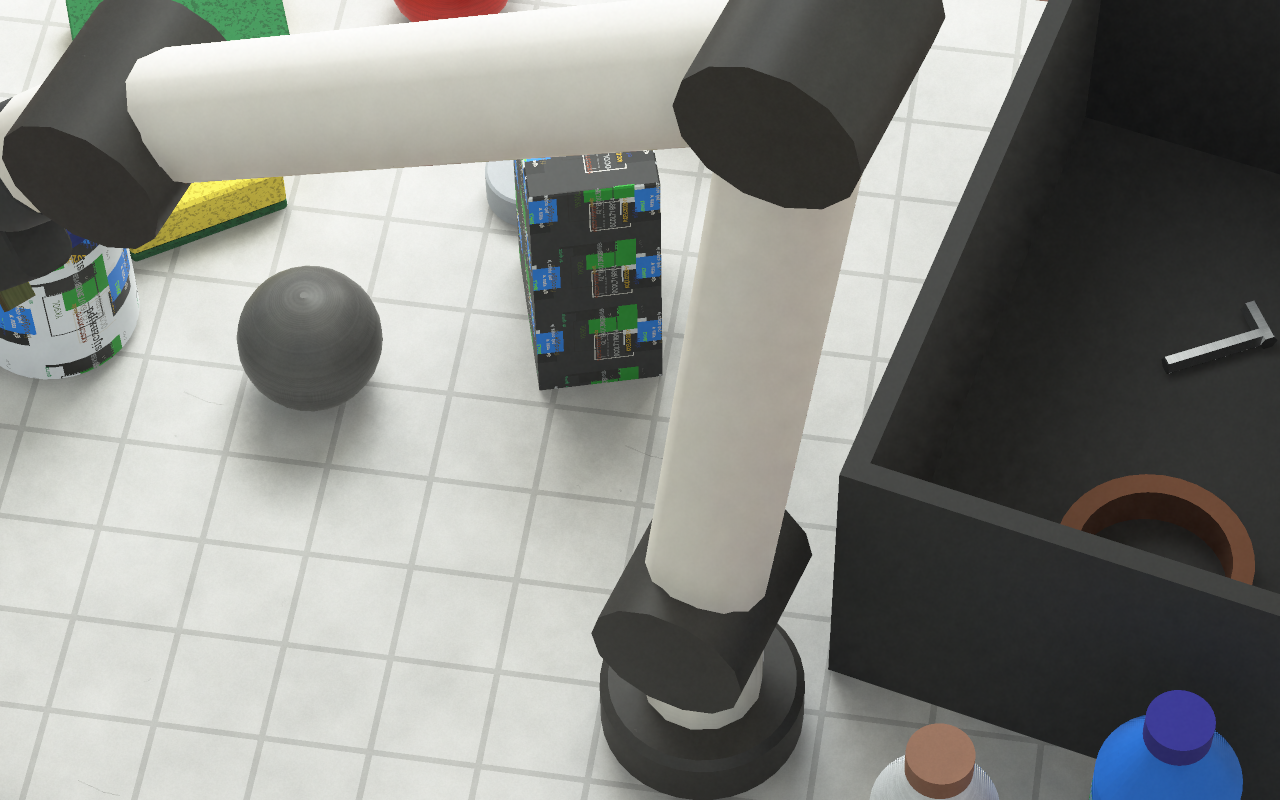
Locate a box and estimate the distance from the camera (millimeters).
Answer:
[591,266], 1835 millimeters

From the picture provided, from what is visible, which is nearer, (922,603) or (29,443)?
(922,603)

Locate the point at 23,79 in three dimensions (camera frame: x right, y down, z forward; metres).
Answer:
(-0.333, -0.173, 2.037)

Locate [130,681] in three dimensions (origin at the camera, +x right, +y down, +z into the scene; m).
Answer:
(-0.246, 0.136, 1.821)

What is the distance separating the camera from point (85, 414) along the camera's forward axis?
191.1 cm

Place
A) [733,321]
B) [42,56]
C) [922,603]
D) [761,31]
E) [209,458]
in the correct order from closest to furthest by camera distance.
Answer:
[761,31], [733,321], [922,603], [209,458], [42,56]

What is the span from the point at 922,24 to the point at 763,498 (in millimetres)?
291

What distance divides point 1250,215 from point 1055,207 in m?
0.102

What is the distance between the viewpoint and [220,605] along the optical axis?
184.5 centimetres

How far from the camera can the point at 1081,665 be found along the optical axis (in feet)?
5.675

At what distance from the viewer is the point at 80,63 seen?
1561 mm

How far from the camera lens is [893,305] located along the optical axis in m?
1.944

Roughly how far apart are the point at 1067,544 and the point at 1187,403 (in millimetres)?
268

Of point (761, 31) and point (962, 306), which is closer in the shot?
point (761, 31)

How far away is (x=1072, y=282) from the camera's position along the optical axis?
1947mm

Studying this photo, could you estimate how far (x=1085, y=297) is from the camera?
6.371ft

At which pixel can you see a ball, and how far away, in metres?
(309, 338), 1.855 metres

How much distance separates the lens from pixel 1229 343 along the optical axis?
1914 millimetres

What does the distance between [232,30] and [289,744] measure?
0.428 metres
